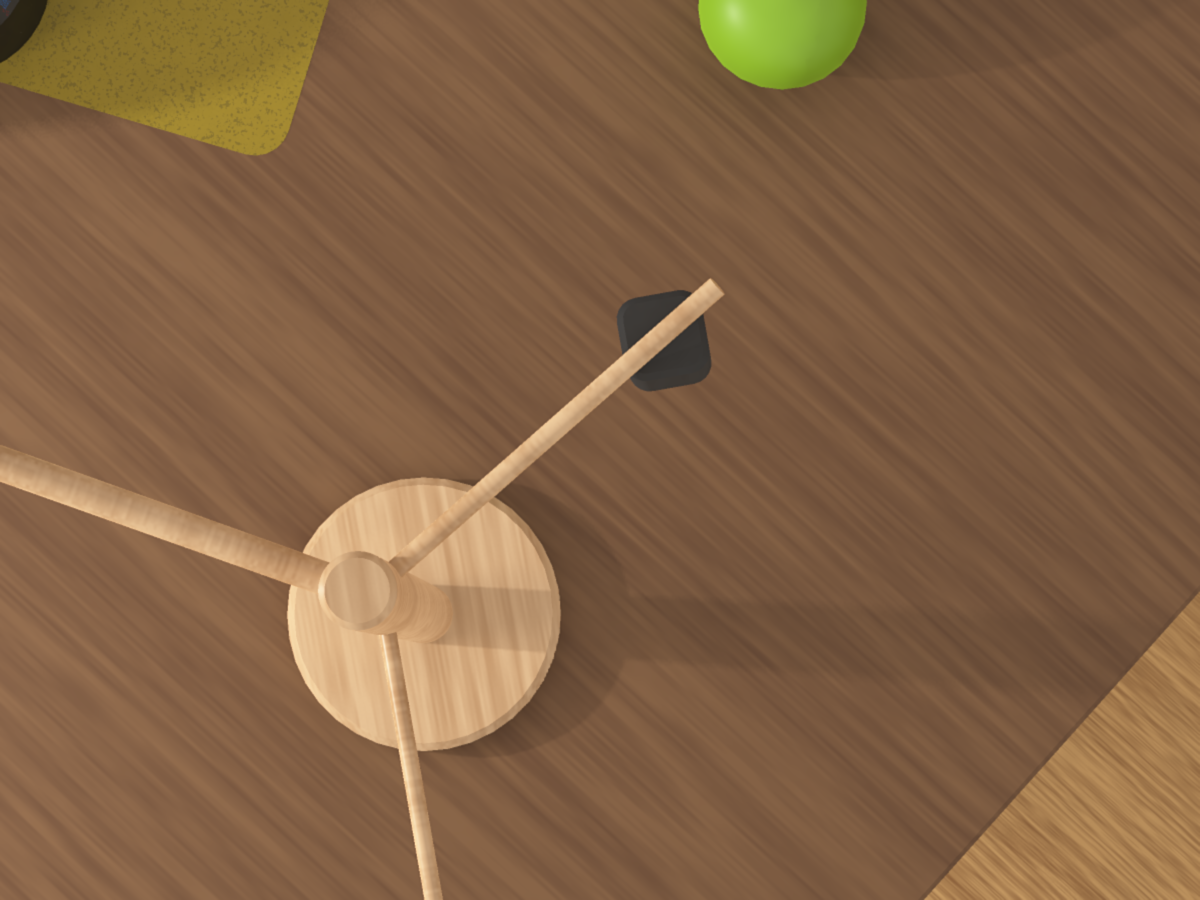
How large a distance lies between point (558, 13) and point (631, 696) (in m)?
0.273

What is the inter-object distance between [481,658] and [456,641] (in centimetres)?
1.2

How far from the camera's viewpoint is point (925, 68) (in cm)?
115.1

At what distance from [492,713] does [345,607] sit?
11.61 inches

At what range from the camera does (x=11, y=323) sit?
114.5 centimetres

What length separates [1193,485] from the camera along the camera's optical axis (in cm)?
113.8

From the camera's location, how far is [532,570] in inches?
44.19

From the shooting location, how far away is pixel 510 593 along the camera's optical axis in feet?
3.680

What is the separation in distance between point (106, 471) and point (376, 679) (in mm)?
136

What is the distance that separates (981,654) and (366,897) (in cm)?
25.8

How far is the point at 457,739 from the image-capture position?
1118 millimetres

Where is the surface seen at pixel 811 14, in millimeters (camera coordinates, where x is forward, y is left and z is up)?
(1095, -80, 165)

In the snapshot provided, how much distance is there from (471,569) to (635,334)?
28.9 cm

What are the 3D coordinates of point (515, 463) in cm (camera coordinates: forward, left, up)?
(85.2, 2.5, -0.4)

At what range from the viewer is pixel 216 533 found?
2.994 feet

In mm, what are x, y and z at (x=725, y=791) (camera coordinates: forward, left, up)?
(1129, -49, -133)

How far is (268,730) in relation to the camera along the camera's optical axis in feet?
3.714

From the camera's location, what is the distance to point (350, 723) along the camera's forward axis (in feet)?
3.671
